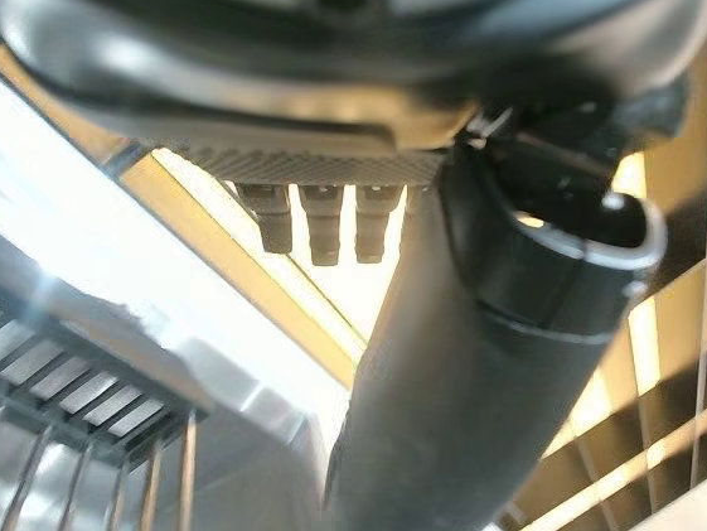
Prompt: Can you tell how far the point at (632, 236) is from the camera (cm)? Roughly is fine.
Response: 5 cm or so.

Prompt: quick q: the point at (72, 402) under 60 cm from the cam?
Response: Yes

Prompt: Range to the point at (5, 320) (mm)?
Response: Its depth is about 243 mm.

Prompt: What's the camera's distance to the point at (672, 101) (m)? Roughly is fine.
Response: It's roughly 0.05 m from the lens.

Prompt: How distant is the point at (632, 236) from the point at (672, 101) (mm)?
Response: Around 18 mm.

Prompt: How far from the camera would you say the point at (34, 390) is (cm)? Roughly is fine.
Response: The depth is 26 cm.

